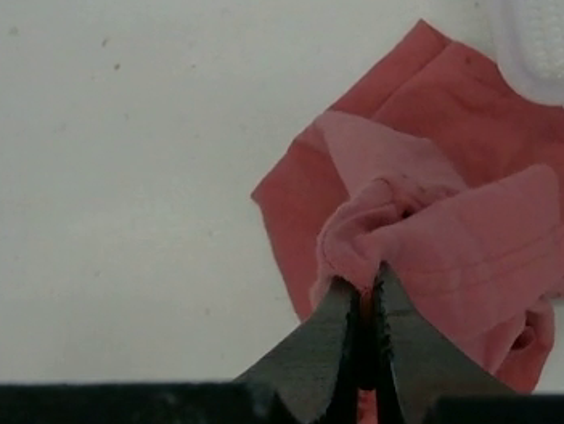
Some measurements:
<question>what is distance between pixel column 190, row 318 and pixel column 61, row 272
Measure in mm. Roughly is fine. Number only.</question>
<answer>122</answer>
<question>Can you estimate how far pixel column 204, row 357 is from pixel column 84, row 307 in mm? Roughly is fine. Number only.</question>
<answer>114</answer>
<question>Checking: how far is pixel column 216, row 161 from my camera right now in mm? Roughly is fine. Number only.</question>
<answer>554</answer>
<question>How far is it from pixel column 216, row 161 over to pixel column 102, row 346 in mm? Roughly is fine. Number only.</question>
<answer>181</answer>
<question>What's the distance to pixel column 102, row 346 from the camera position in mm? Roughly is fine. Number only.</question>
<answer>559</answer>
